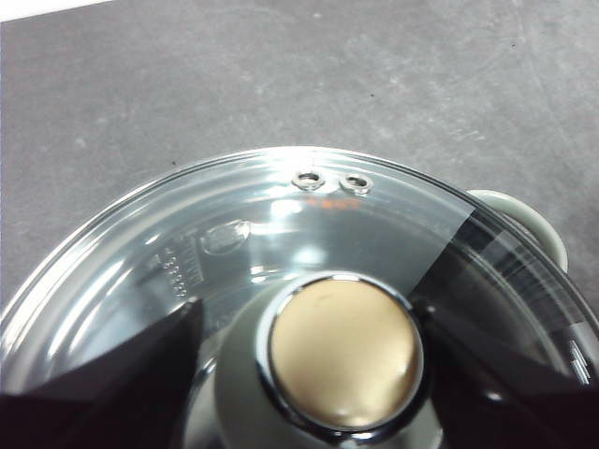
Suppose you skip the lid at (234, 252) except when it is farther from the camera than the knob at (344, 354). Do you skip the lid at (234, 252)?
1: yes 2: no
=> 2
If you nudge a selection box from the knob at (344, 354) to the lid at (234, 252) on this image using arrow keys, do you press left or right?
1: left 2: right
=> 1
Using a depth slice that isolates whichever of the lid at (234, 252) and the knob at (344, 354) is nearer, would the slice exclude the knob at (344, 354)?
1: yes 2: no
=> 2
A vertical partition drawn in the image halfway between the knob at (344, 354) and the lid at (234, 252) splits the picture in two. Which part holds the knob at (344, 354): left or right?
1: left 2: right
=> 2
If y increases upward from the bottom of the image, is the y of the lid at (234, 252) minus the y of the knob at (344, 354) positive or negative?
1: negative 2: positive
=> 2
